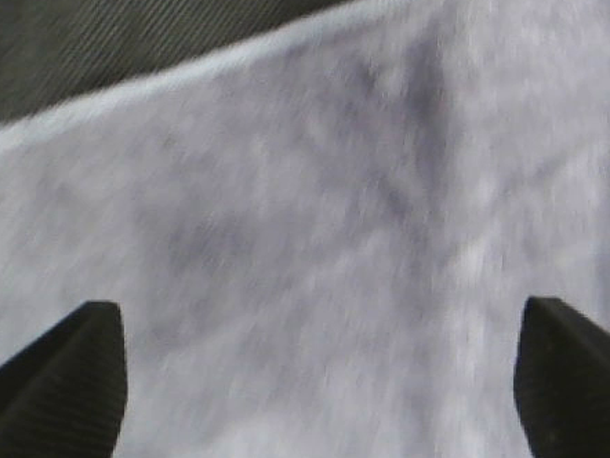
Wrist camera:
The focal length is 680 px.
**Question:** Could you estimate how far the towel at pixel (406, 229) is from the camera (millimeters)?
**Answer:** 194 millimeters

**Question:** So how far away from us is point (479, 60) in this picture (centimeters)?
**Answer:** 18.9 centimeters

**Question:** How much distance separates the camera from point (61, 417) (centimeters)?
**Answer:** 9.6 centimeters

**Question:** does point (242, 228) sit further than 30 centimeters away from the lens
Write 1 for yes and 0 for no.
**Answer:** 0

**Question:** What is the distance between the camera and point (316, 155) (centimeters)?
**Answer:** 19.0 centimeters

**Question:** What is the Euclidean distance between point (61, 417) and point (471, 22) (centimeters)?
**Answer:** 14.8 centimeters

